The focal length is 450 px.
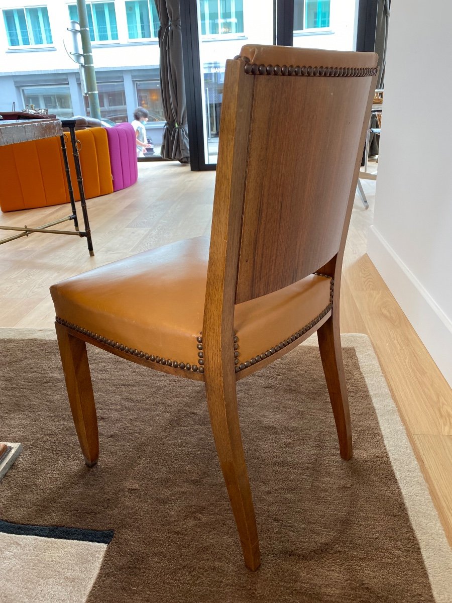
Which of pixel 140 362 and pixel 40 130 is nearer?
pixel 140 362

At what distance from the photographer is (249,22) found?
16.4ft

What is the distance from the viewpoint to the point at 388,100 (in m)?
2.10

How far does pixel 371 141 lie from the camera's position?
511 cm

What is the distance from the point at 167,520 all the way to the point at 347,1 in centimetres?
559

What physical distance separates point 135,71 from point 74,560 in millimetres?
7069

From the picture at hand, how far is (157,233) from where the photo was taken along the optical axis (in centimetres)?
308

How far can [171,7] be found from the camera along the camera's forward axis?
5.12 meters

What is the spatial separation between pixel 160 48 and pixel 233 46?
2.98 feet

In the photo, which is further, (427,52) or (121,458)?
(427,52)

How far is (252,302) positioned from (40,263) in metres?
2.11

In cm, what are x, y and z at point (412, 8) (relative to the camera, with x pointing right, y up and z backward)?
(73, 115, -178)

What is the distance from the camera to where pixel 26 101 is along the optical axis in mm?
7070

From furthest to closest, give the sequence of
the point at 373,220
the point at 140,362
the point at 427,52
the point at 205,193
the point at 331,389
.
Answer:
the point at 205,193
the point at 373,220
the point at 427,52
the point at 331,389
the point at 140,362

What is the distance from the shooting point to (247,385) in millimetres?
1395

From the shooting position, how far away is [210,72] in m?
5.14

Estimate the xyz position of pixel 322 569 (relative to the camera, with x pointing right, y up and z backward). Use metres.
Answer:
(0.18, -0.49, -0.82)

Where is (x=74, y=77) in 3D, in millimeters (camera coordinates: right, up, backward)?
(-2278, 3355, -6789)

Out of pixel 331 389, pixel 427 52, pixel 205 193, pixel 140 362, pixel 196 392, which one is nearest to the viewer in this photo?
pixel 140 362

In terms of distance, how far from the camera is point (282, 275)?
2.40 ft

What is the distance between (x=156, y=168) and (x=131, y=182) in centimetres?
115

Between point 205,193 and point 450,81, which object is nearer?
point 450,81

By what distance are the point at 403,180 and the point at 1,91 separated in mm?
7216
